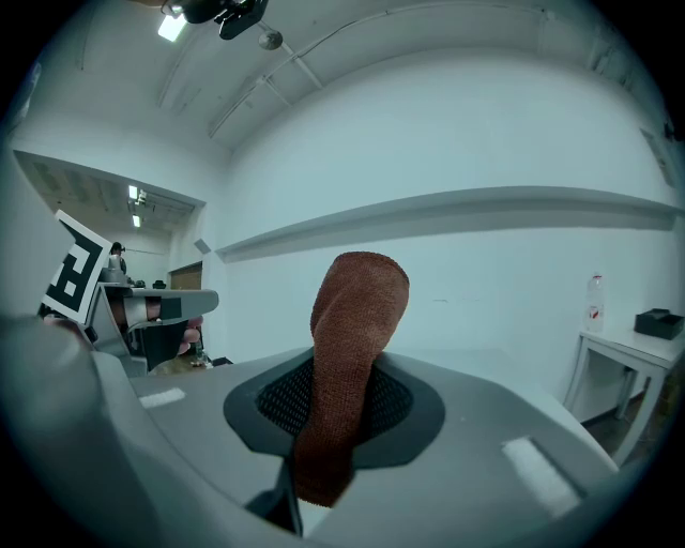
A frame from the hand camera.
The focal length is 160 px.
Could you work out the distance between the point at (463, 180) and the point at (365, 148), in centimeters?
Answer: 55 centimeters.
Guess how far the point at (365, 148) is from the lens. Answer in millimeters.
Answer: 783 millimeters.
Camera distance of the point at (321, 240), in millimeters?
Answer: 1052 millimeters.
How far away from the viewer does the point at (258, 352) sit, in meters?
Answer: 1.28 meters.
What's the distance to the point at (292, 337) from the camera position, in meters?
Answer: 1.09 meters.
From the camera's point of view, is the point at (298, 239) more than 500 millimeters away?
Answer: Yes.
